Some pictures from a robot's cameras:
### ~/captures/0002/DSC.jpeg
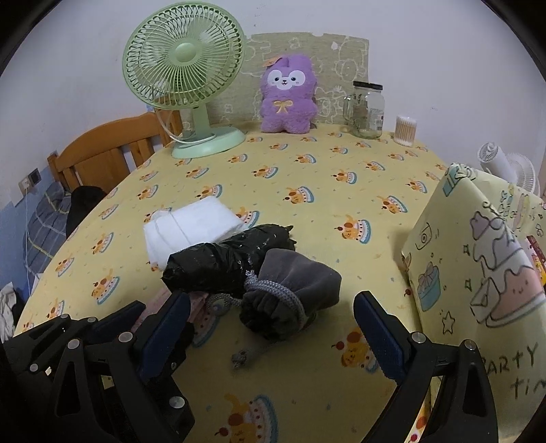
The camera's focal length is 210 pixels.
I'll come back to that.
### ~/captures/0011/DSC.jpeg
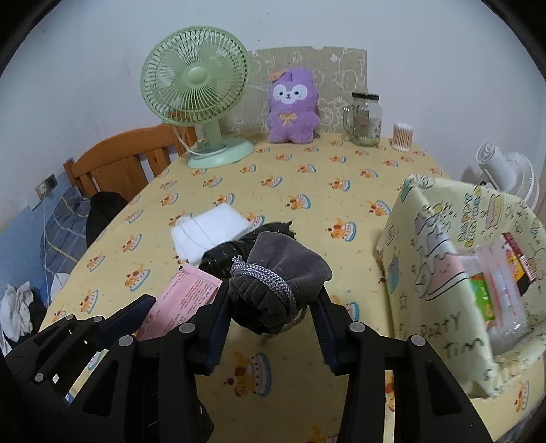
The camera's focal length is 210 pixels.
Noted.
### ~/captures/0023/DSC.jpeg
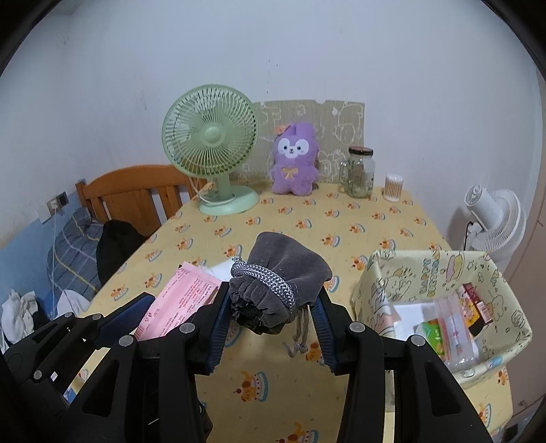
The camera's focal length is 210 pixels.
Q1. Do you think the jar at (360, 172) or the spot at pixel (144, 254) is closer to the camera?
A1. the spot at pixel (144, 254)

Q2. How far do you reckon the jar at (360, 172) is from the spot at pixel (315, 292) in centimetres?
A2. approx. 51.3 cm

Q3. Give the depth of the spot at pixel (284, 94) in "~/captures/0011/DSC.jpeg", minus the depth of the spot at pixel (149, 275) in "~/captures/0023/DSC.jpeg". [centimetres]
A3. 9.9 cm

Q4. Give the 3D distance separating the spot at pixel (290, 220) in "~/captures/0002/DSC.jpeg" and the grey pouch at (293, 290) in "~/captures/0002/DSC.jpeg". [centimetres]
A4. approx. 11.1 cm

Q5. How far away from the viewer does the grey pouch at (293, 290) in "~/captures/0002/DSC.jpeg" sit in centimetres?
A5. approx. 11.1 cm

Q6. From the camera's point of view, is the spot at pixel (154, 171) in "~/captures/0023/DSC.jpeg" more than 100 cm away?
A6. nope

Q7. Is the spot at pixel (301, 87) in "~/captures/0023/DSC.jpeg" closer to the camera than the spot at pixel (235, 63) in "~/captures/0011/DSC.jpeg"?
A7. nope

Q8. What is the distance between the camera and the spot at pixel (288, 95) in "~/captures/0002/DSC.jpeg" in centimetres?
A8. approx. 39.6 cm

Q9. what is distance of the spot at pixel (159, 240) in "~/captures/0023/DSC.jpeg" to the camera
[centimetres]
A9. approx. 44.8 cm

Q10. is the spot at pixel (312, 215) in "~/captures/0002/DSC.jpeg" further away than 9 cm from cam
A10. yep

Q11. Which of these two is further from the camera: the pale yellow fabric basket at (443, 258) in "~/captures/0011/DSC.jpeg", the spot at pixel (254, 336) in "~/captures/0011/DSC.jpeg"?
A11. the spot at pixel (254, 336) in "~/captures/0011/DSC.jpeg"

